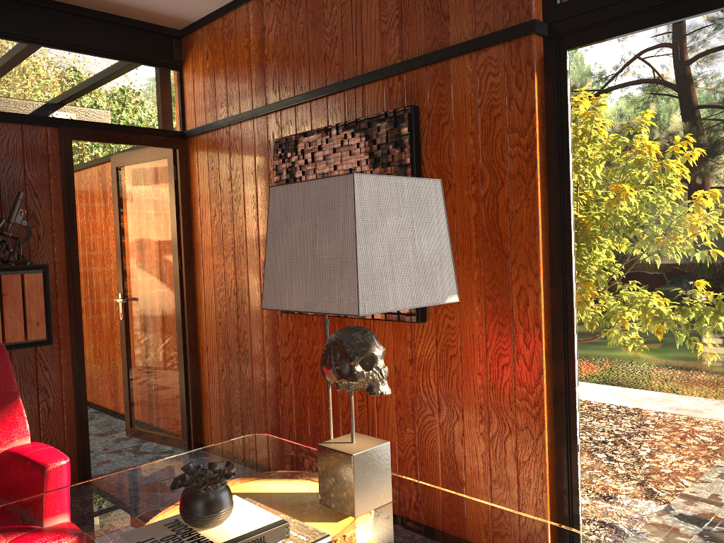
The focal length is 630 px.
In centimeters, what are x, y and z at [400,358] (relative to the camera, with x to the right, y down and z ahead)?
(16, 37, 267)

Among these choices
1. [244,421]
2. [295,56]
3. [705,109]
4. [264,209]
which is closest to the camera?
[705,109]

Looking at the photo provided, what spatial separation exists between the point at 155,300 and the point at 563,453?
9.07 ft

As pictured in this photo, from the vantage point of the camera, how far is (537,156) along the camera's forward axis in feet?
7.11

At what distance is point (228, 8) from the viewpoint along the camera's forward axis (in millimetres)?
3407

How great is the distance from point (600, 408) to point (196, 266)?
2549mm

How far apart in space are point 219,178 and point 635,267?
2.37 meters

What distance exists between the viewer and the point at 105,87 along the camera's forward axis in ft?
11.5

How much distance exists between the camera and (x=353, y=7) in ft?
9.04

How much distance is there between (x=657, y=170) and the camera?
6.44ft

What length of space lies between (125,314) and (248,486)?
298 centimetres

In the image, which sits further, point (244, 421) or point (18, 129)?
point (244, 421)

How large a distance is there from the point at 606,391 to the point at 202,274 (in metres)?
2.48

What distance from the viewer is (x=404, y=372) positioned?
266 centimetres

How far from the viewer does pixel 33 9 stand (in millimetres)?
3228

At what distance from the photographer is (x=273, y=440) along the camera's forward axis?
76.4 inches

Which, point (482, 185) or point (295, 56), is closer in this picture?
point (482, 185)

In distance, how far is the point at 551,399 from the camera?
2233 mm

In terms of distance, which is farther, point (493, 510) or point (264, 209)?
point (264, 209)

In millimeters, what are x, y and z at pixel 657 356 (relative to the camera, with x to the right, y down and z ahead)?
(941, 271, 1994)

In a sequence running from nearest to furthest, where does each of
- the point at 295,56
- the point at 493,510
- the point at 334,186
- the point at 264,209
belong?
the point at 334,186
the point at 493,510
the point at 295,56
the point at 264,209

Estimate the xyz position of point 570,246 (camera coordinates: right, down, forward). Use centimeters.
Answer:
(72, -9, 218)

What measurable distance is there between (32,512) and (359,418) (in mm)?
1608
